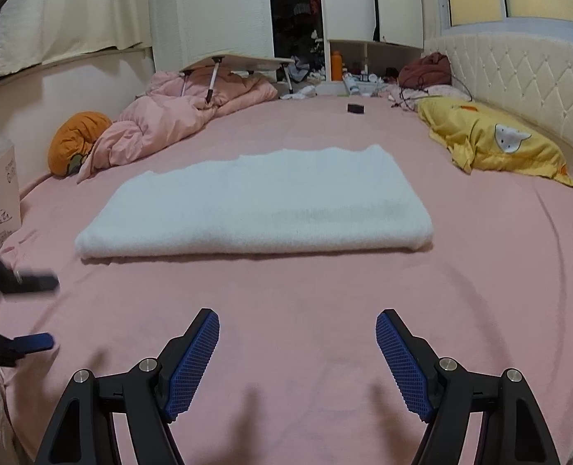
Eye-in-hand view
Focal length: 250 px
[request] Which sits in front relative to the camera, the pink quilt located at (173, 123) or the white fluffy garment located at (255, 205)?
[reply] The white fluffy garment is closer.
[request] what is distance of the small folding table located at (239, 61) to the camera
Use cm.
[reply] Its depth is about 108.8 centimeters.
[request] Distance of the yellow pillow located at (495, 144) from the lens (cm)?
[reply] The depth is 39.5 centimeters.
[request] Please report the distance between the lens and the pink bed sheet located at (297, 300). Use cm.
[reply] Estimated at 21.4 centimeters.
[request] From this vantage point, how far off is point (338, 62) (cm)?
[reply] Point (338, 62) sits about 137.3 centimeters away.
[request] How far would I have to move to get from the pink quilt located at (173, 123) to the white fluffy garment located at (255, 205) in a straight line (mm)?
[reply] ~630 millimeters
